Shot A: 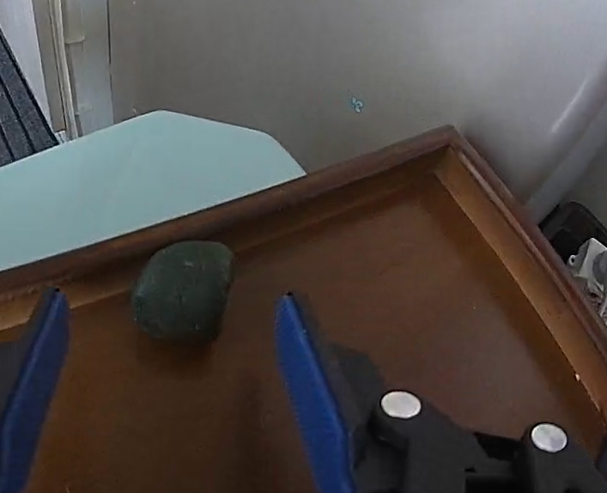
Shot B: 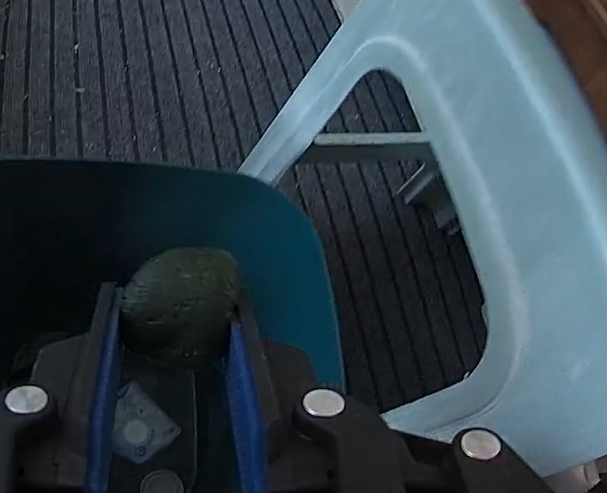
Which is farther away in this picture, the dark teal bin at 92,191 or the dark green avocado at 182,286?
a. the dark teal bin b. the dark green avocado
a. the dark teal bin

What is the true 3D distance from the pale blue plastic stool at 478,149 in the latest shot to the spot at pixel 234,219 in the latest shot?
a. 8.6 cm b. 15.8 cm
b. 15.8 cm

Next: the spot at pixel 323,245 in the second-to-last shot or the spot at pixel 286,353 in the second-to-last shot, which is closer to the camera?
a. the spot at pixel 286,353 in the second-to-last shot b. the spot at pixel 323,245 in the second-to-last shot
a. the spot at pixel 286,353 in the second-to-last shot

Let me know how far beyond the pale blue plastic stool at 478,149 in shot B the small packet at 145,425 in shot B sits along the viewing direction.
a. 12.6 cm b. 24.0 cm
b. 24.0 cm

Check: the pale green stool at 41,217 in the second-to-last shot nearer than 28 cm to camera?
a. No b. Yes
b. Yes

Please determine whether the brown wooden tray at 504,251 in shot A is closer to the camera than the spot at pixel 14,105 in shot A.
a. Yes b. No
a. Yes

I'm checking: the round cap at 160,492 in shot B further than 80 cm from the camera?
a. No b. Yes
a. No

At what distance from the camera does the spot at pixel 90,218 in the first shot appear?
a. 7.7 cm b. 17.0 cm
b. 17.0 cm

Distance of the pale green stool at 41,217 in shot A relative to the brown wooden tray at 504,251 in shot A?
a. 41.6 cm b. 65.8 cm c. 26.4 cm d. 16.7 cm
d. 16.7 cm

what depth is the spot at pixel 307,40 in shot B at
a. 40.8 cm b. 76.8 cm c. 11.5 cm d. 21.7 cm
b. 76.8 cm

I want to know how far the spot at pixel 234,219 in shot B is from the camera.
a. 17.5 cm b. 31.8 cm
b. 31.8 cm

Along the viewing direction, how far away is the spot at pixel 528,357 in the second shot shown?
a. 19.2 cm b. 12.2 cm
a. 19.2 cm

